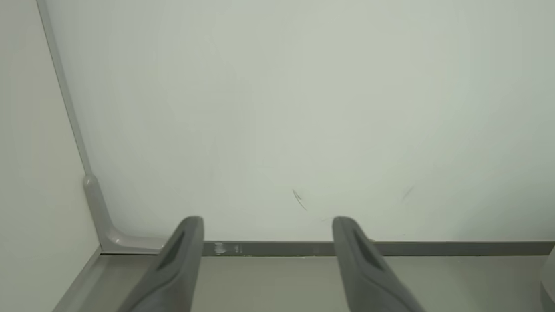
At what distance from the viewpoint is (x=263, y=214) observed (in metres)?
0.792

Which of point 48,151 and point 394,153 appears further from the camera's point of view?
point 394,153

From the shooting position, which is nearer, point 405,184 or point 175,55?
point 175,55

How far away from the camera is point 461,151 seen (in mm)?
739

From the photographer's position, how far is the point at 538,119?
0.711 metres

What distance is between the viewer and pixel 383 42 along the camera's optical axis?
64.3 cm

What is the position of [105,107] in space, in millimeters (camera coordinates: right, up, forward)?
(-356, 99, 673)

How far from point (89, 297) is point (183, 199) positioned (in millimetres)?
298

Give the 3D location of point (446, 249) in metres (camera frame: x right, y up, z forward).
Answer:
(0.452, -0.251, 0.851)

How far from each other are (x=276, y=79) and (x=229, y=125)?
138mm

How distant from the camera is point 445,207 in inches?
31.42

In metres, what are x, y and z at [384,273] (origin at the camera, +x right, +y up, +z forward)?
(0.027, -0.030, 0.081)

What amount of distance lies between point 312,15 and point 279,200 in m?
0.405

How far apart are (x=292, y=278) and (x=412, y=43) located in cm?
57.3

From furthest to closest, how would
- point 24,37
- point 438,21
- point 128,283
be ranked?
1. point 128,283
2. point 438,21
3. point 24,37

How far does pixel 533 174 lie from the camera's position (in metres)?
0.766

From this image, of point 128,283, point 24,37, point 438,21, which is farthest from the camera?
point 128,283

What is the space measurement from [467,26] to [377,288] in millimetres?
706

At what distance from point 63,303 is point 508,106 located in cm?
103.1

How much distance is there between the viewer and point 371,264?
3.39 inches

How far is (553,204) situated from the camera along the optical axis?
0.804 metres

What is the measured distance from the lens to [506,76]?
0.671 m
